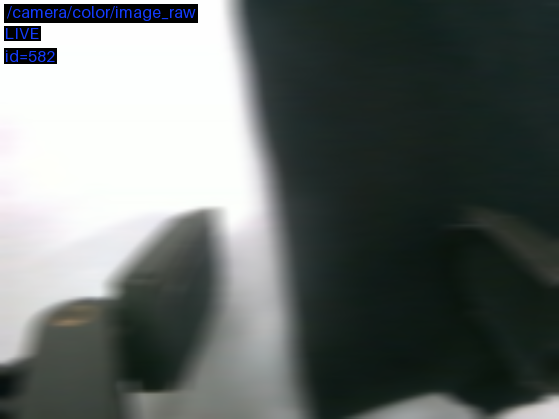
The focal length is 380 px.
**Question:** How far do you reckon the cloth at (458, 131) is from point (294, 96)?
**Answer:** About 6.5 cm.

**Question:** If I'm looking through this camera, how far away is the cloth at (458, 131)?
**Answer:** Roughly 14.3 cm from the viewpoint.

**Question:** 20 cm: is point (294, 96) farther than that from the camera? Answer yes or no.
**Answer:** No.

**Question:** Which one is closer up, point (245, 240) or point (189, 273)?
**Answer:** Point (189, 273) sits closer.

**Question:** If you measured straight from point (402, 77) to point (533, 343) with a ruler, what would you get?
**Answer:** Somewhere around 10.9 cm.

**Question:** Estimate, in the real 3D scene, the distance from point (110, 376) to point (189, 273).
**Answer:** Estimated: 2.9 cm.

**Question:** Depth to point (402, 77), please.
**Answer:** Depth: 14.8 cm.

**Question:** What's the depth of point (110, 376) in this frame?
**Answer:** Roughly 5.5 cm from the viewpoint.

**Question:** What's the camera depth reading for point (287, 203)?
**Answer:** I'd estimate 13.2 cm.

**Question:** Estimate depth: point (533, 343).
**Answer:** The camera is 7.3 cm from point (533, 343).

